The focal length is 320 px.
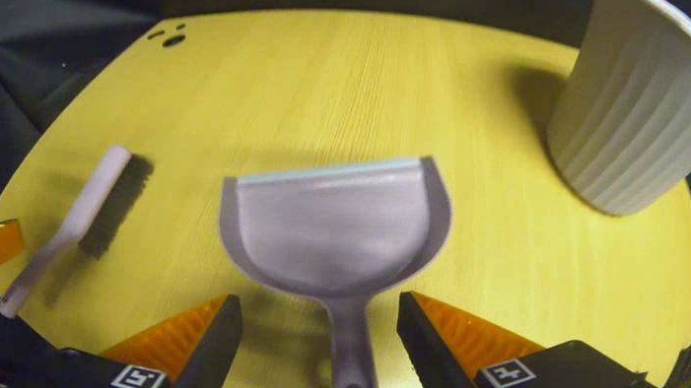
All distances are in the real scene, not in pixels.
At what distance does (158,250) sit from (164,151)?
0.122 meters

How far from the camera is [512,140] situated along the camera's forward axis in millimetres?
285

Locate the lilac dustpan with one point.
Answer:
(335,229)

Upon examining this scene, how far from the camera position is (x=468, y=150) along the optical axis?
279 mm

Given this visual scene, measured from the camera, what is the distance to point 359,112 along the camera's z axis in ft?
0.999

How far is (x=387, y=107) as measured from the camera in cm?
30.8

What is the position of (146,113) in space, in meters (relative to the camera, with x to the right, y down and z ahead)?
(-0.238, -0.106, 0.314)

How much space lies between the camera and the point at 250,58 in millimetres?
363

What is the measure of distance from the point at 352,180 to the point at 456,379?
6.50 inches

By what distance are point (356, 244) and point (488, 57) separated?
0.347 meters

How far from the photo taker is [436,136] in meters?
0.288

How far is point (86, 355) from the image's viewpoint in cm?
6.3

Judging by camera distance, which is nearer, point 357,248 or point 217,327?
point 217,327

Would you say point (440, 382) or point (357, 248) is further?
point (357, 248)

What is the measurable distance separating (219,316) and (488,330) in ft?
0.359

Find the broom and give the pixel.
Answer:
(77,220)

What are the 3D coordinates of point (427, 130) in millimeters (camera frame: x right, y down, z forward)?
(80, -68, 292)

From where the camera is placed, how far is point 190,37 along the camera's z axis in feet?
1.334

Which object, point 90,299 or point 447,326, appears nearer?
point 447,326

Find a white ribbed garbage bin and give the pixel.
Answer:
[644,112]
